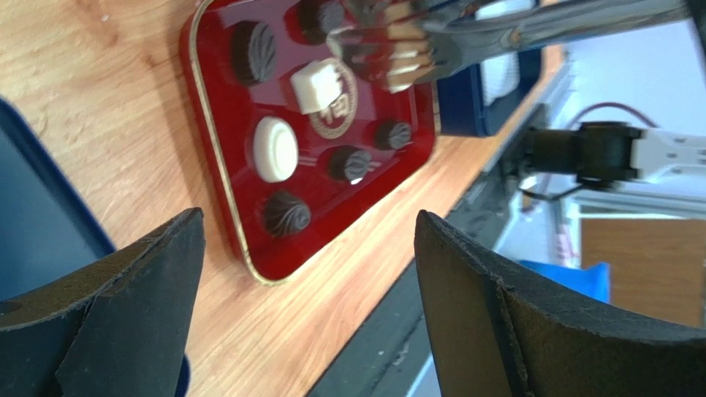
To centre the red tray at 232,106 in the shot, which way should the camera pan, left or right?
Left
If only the right half of the picture were kept, would the part of the red tray at 232,106 be cropped out?
Yes
